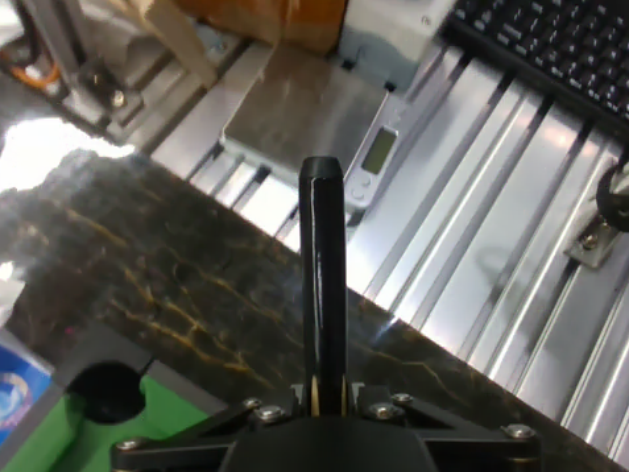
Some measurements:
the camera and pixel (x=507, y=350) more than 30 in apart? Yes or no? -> no
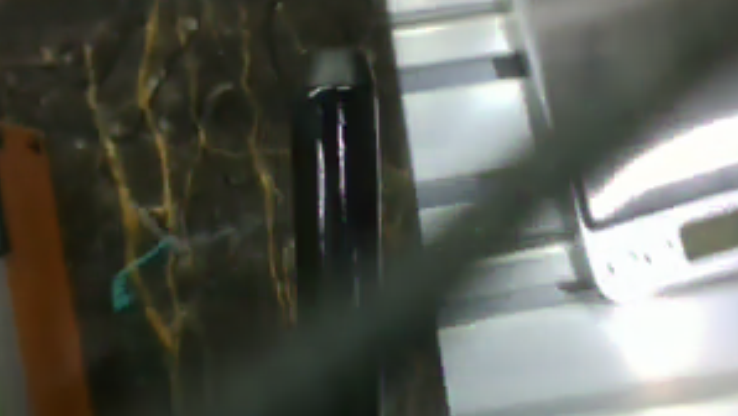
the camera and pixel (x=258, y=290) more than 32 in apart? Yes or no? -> no
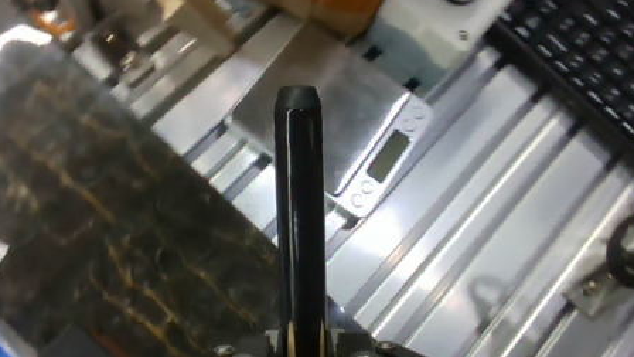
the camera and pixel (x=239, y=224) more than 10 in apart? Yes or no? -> yes
